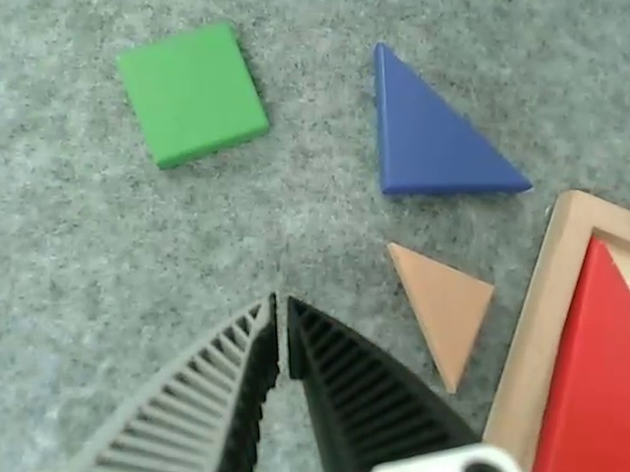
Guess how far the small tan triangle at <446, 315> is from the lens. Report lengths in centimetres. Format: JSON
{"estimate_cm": 14.7}
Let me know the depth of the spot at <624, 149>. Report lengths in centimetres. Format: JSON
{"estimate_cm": 16.9}
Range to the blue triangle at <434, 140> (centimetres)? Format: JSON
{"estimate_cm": 15.4}
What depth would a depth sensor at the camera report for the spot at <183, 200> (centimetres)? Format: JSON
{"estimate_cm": 15.4}
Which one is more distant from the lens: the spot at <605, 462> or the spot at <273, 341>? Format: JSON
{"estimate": "spot at <605, 462>"}
